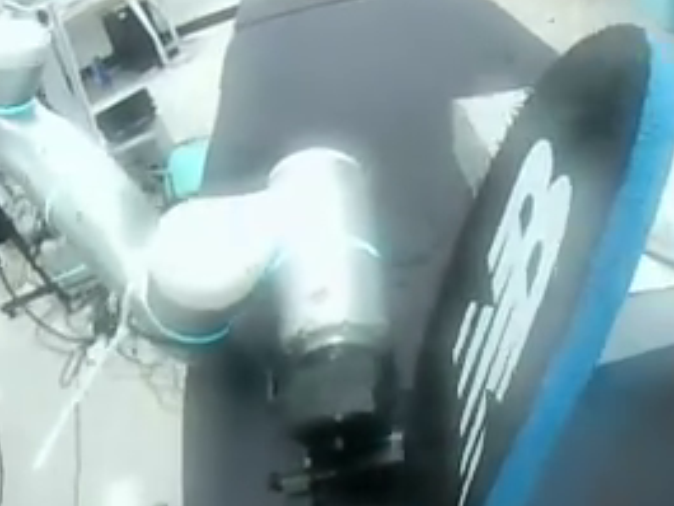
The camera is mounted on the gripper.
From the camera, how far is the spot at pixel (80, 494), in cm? 139.8 cm
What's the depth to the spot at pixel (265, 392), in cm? 53.2 cm
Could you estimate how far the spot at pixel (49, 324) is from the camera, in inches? 79.5 in
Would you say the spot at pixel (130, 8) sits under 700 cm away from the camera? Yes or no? Yes
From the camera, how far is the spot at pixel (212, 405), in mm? 540 mm
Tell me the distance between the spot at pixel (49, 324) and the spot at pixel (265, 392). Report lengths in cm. 187.6 cm
